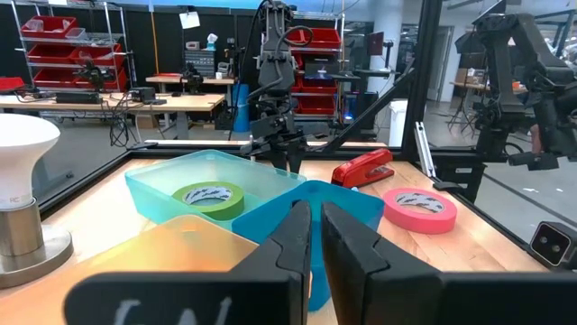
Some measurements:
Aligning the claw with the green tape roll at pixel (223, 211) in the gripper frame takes 12 centimeters to the left and 16 centimeters down.
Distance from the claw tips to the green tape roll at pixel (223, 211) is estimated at 36 centimeters.
